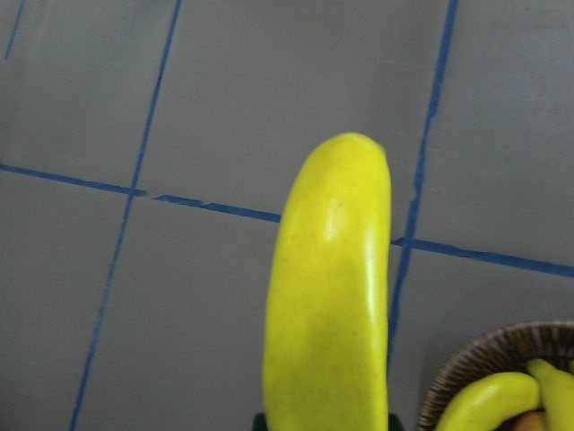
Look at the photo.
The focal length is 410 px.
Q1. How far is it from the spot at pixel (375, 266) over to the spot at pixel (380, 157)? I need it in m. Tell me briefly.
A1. Close to 0.050 metres.

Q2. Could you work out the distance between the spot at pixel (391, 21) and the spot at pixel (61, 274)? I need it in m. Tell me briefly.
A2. Roughly 0.598 metres in a straight line.

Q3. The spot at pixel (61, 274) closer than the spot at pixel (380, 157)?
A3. No

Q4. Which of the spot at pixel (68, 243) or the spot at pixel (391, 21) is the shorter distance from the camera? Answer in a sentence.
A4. That's the spot at pixel (391, 21).

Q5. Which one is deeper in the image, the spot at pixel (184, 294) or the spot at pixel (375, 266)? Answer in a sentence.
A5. The spot at pixel (184, 294) is more distant.

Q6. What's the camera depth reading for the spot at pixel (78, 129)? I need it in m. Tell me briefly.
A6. Around 0.689 metres.

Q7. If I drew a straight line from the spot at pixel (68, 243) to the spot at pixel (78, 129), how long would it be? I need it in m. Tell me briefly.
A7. Best guess: 0.190 metres.

